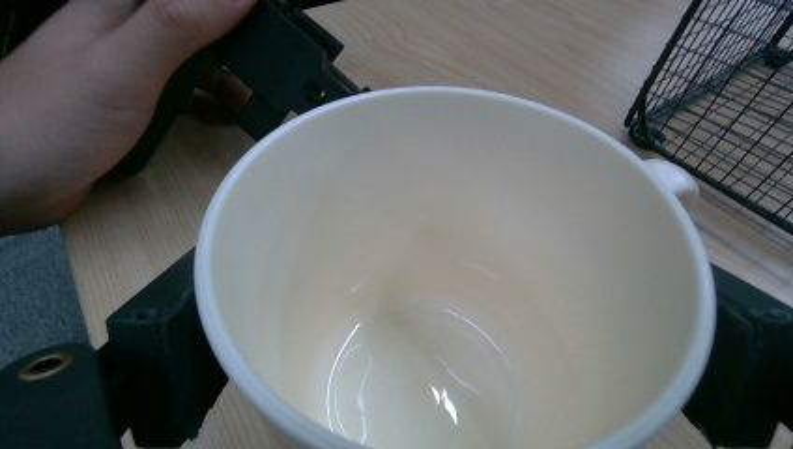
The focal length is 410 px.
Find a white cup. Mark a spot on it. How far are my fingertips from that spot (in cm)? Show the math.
Where the fingertips would meet: at (427, 247), depth ≈ 11.2 cm
White cup: at (449, 281), depth ≈ 13.2 cm
Ahead = object depth - fingertip depth = 13.2 - 11.2 = 2.0 cm
Right of the fingertips ≈ 0.9 cm
Down from the fingertips ≈ 1.2 cm
Distance = √(ahead² + right² + down²) = √(2.0² + 0.9² + 1.2²) = 2.5 cm
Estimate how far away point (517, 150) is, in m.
0.10
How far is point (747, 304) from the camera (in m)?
0.06
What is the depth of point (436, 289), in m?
0.14
